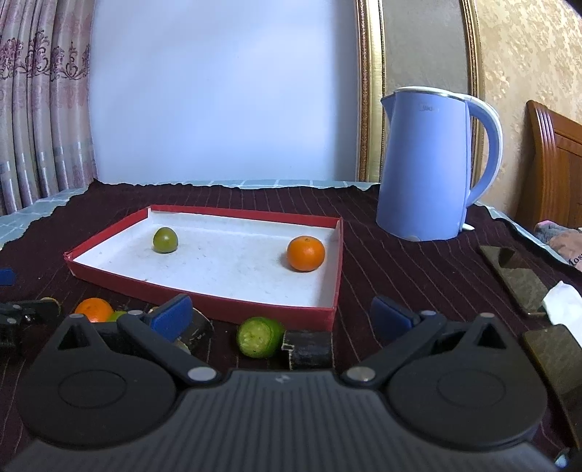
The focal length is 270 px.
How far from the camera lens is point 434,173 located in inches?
13.27

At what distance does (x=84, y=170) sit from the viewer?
1076mm

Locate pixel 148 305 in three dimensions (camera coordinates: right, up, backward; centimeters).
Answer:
(-13.4, -7.5, -24.2)

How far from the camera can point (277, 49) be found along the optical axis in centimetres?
77.4

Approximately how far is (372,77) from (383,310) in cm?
76.4

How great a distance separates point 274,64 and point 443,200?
0.74 m

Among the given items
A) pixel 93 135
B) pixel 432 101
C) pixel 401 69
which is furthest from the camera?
pixel 93 135

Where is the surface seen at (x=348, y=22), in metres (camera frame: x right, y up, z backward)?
(0.221, 0.698, -0.686)

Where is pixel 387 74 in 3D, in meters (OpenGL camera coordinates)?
(0.310, 0.461, -0.657)

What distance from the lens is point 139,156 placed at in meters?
1.03

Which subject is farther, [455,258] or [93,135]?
[93,135]

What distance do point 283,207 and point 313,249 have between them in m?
0.23

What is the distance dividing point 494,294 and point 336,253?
207mm

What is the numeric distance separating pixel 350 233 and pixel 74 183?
51.41 inches

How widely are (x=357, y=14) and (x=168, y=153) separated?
0.86m

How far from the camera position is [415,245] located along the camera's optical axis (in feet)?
1.14

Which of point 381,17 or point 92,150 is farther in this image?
point 92,150

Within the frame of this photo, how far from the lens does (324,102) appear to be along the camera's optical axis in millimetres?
822

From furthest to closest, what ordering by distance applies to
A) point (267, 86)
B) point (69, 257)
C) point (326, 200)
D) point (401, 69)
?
point (267, 86) → point (401, 69) → point (326, 200) → point (69, 257)

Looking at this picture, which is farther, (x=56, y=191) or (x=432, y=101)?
(x=56, y=191)

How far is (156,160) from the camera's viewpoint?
102.3 cm

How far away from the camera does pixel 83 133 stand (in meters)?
1.01

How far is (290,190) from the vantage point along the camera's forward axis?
1.972 feet
